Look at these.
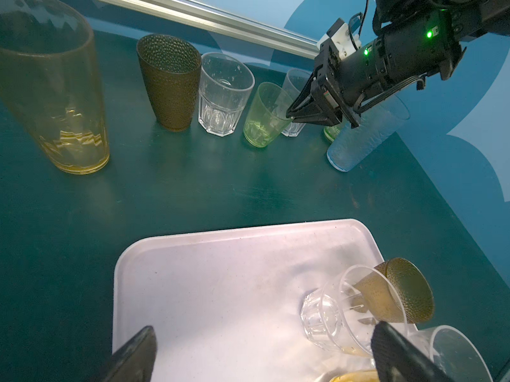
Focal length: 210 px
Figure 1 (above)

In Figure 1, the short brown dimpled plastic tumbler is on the left.
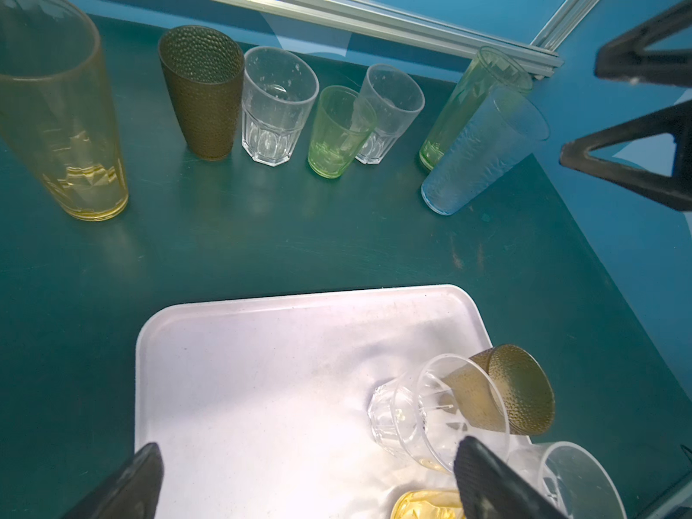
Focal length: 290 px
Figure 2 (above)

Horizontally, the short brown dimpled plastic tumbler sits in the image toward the left.
